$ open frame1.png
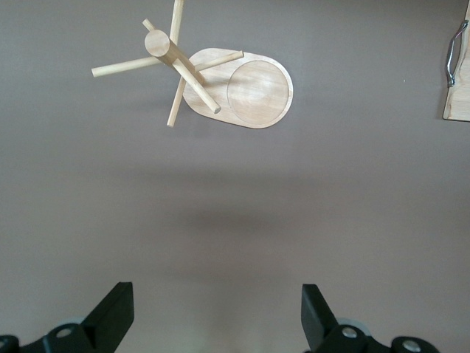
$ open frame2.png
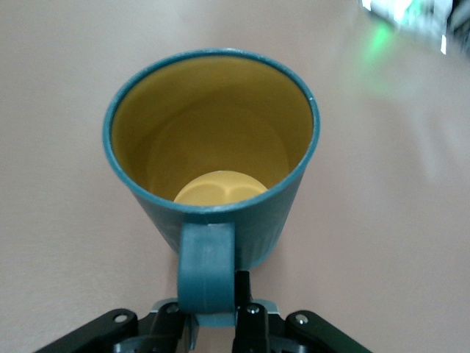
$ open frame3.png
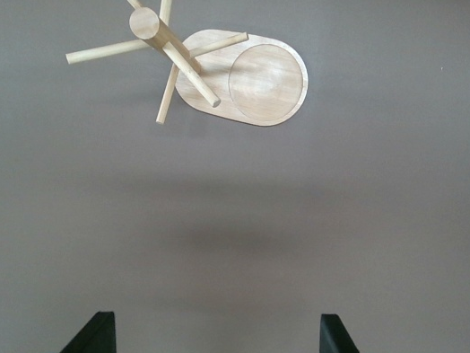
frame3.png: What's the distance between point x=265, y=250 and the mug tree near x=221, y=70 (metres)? About 0.31 m.
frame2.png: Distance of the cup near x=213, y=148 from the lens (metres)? About 0.17 m.
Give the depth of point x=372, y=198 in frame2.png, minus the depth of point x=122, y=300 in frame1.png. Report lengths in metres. 0.16 m.
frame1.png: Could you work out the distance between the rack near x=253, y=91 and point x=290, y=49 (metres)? About 0.10 m.
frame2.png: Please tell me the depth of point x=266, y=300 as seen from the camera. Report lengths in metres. About 0.20 m.
